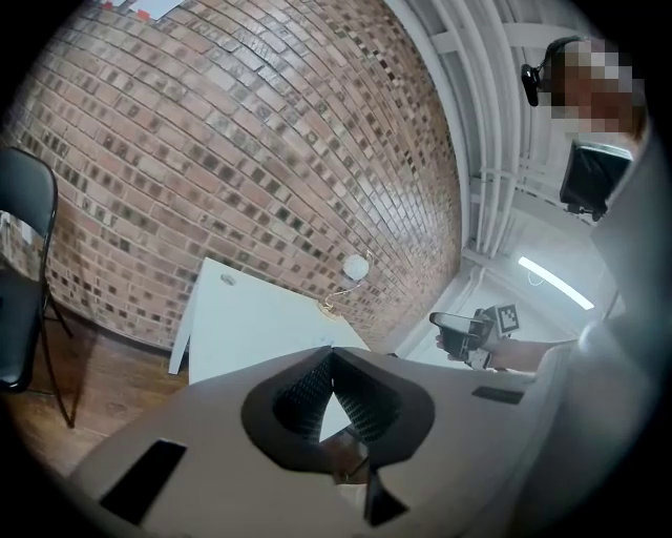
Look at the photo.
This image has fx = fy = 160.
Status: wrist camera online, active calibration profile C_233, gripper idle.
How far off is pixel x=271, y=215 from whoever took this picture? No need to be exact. 0.60 m.
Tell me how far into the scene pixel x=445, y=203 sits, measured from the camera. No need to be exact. 1.27 m.
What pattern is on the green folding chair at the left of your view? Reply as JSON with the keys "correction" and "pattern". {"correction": "The chair is black, not green.", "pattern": "none visible"}
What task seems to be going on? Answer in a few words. Person holding a handheld device
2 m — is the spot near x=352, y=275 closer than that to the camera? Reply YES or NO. YES.
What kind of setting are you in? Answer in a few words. Indoor room with a brick wall
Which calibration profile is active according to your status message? The active calibration profile is C_233.
